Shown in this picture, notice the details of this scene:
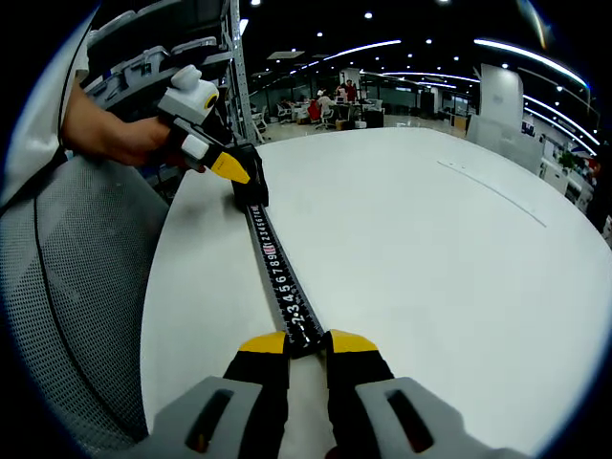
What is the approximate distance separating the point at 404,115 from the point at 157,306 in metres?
6.873

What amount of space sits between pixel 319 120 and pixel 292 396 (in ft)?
17.850

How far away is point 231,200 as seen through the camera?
1.003 feet

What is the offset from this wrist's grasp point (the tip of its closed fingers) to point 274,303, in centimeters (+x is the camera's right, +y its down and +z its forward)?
(-3.1, -0.9, 2.7)

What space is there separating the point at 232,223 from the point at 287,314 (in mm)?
167

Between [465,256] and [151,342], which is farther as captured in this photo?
[465,256]

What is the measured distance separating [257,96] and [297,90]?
1.253 meters

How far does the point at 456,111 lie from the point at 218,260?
7.261 meters

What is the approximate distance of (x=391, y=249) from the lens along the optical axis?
7.36 inches

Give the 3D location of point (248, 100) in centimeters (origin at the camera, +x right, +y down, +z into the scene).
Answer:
(-32.3, -71.5, 85.6)

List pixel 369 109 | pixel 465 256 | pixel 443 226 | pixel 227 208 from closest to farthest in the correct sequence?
pixel 465 256 → pixel 443 226 → pixel 227 208 → pixel 369 109

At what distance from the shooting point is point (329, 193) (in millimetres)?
287

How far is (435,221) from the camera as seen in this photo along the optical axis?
0.214 meters

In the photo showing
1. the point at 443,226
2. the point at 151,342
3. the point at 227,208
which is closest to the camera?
the point at 151,342

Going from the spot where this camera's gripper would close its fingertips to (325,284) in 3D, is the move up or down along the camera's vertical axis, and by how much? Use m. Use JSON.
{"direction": "up", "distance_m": 0.022}

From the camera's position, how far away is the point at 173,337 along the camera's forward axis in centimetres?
12.6

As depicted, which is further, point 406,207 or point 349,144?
point 349,144

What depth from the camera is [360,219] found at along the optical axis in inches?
9.08

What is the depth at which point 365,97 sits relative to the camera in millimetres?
4676

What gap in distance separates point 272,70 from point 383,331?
693.3cm

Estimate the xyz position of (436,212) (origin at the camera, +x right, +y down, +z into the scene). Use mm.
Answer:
(168, -32, 229)

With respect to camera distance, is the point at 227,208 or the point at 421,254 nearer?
the point at 421,254

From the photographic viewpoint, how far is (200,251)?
213mm

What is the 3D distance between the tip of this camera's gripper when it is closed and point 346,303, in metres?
0.034

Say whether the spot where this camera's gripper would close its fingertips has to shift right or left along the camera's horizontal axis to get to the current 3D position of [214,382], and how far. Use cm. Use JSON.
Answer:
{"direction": "left", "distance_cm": 3.8}

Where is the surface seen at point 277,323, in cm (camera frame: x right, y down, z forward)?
(-2.3, 6.4, 13.8)

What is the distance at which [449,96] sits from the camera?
402.6cm
